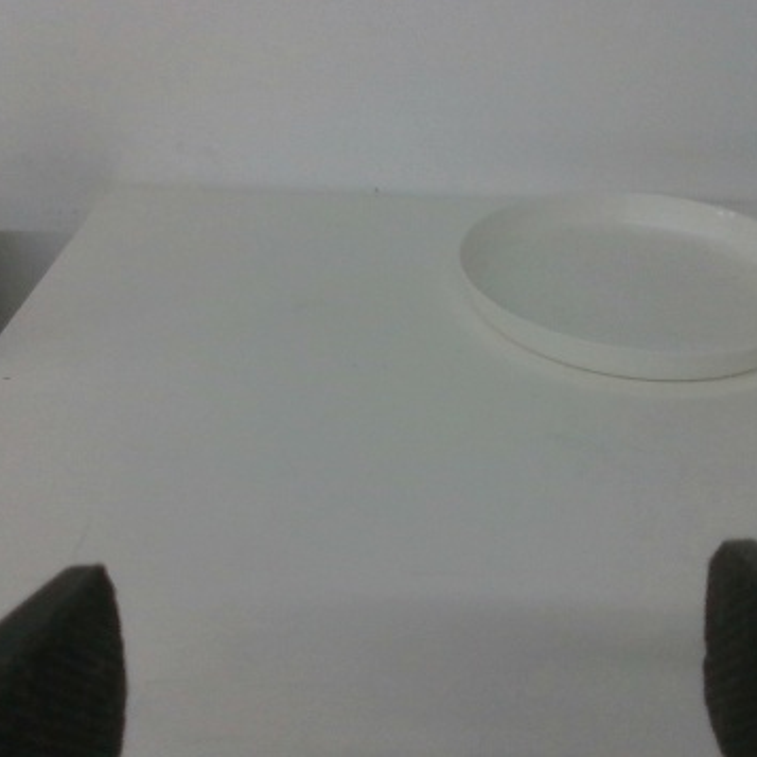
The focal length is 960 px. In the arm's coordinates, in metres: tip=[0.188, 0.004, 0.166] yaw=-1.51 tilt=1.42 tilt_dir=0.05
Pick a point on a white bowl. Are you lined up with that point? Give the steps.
White bowl: at (643, 280)
Going straight down, the gripper lands: below the image
Error right in the image ≈ 0.137 m
Error up in the image ≈ 0.381 m
Image right, in the arm's axes = (cos(yaw), sin(yaw)) = (cos(-1.51), sin(-1.51)) = (0.061, -0.998)
Image up, in the arm's axes = (-sin(yaw), cos(yaw)) = (0.998, 0.061)
Move = error right × image right + error up × image up = 0.137 × (0.061, -0.998) + 0.381 × (0.998, 0.061) = (0.389, -0.113) m
New position = tip + move = (0.188, 0.004) + (0.389, -0.113) = (0.577, -0.109) m
Length of the move = √(0.389² + (-0.113)²) = 0.405 m
Lined up (within 0.02 m)? 0.405 ≥ 0.02, so no
